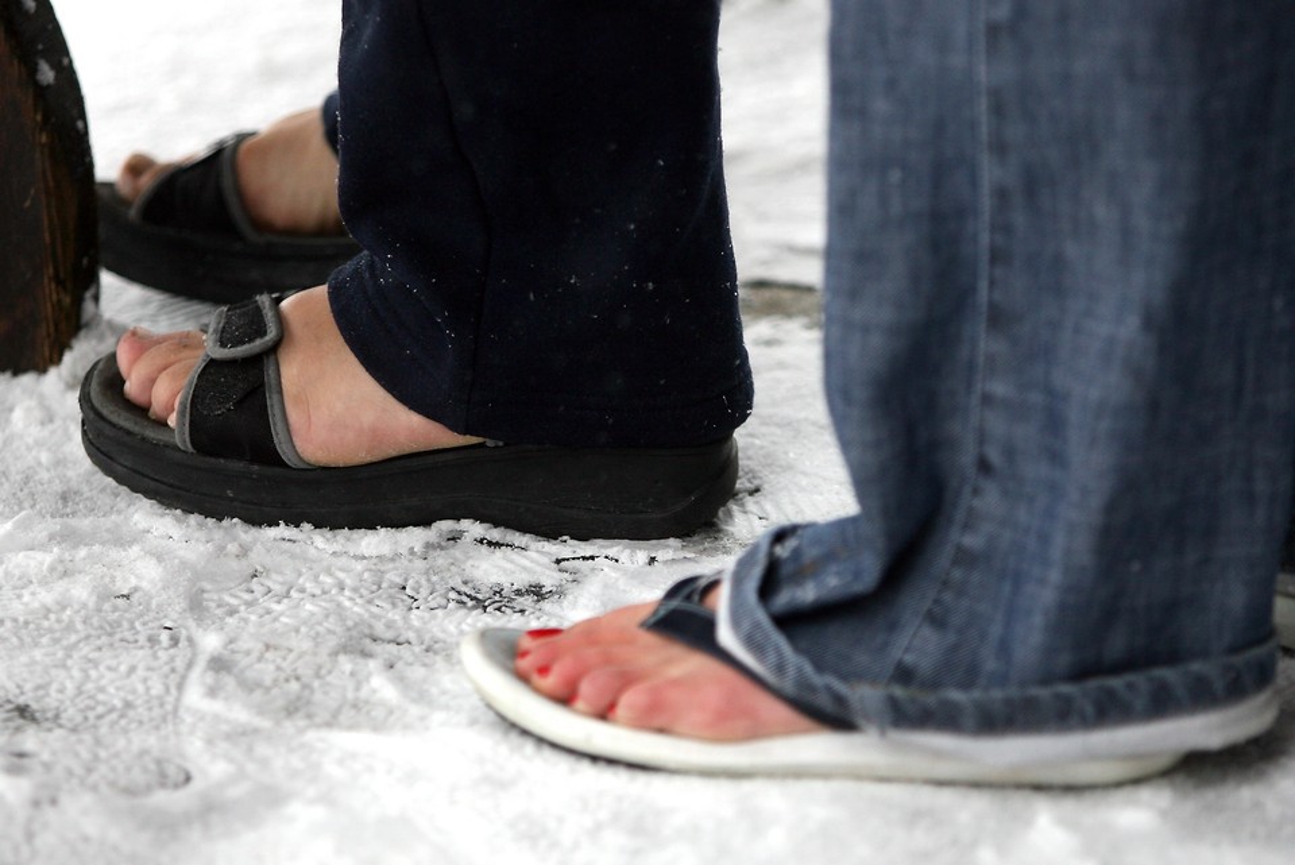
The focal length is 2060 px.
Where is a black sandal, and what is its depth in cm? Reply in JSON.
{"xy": [389, 491], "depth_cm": 83.6}
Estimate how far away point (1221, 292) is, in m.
0.588
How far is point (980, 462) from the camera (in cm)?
61.6
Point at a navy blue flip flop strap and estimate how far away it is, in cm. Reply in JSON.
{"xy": [700, 636], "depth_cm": 67.5}
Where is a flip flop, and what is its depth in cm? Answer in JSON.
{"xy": [858, 745], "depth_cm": 64.3}
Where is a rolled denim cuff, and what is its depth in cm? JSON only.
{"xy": [971, 705], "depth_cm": 62.4}
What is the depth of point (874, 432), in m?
0.614
